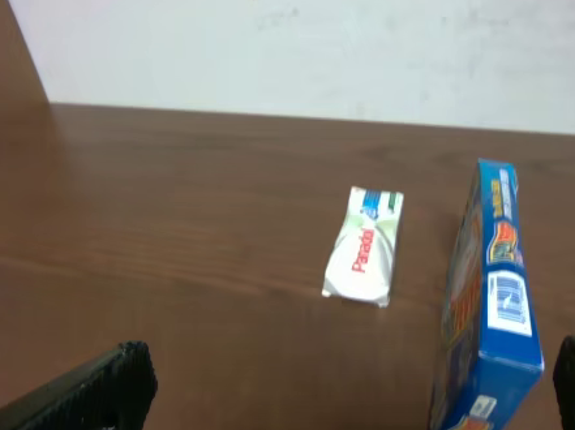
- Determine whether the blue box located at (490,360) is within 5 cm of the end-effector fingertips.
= No
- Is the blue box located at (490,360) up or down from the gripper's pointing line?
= Down
